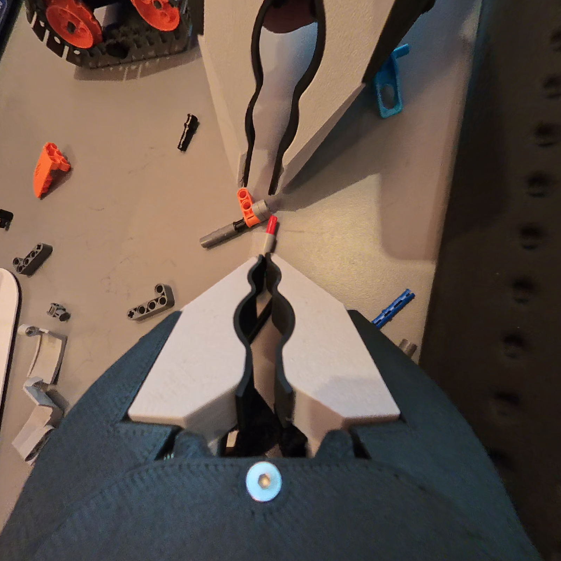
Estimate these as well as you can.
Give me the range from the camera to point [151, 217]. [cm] 19.2 cm or so.
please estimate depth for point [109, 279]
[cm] Close to 19.3 cm.
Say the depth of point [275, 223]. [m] Depth: 0.168 m.
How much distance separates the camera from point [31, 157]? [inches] The camera is 9.3 in from point [31, 157].
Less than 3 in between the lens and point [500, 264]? no
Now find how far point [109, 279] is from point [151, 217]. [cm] Estimated: 5.3 cm.
